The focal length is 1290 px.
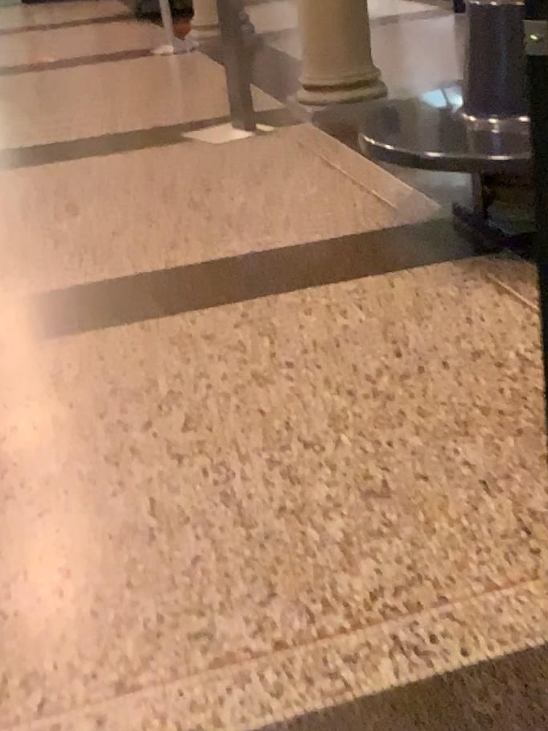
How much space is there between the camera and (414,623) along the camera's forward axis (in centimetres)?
254

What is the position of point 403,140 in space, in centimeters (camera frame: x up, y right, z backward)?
(78, 45, -444)

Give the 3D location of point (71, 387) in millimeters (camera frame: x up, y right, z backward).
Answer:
(-63, -595, -3877)

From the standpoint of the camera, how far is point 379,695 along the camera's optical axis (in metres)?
2.36

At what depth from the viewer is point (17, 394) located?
3.88 meters

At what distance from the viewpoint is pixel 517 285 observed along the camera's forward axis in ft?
14.0

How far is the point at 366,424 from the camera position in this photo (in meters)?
3.41

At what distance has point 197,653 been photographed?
2550 millimetres

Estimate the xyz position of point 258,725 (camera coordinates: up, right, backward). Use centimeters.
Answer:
(-63, -2, -233)

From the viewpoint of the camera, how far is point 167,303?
4.46m

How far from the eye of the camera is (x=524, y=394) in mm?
3457

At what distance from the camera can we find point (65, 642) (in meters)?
2.64
